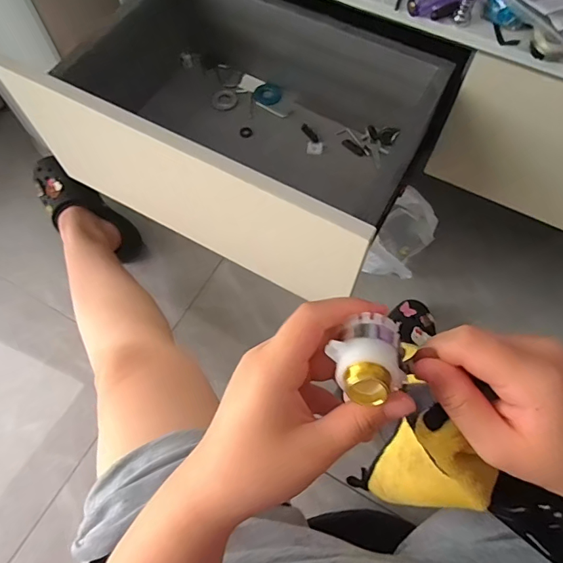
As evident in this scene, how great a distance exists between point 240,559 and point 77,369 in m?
0.567

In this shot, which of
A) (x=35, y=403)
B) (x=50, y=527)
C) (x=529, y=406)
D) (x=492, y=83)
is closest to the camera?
(x=529, y=406)

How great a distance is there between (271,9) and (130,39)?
0.212 metres

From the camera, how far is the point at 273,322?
2.730 ft

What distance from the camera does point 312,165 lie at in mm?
679

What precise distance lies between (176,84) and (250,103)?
0.436 ft

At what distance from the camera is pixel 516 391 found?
19.6 centimetres

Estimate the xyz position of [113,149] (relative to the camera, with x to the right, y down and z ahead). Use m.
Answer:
(-0.245, -0.191, 0.630)

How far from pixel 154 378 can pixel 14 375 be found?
437 millimetres

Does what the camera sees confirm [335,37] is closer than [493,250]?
Yes

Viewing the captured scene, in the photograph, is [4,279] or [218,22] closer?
[218,22]

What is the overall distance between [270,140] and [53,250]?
19.78 inches

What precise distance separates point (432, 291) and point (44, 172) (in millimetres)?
804

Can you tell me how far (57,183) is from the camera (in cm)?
82.5

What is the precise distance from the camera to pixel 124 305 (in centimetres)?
67.5

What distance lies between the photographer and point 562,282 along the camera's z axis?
856 millimetres

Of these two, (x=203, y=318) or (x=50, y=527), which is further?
(x=203, y=318)

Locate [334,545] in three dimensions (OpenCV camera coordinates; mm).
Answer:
(50, 248, 407)

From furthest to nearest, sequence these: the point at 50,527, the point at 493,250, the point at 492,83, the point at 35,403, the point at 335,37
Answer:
the point at 493,250, the point at 35,403, the point at 50,527, the point at 335,37, the point at 492,83

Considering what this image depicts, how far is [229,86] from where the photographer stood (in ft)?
2.390

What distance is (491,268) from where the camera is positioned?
2.897 ft

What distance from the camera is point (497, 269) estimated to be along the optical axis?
2.888ft

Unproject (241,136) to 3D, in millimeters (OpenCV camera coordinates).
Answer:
(-63, -230, 688)
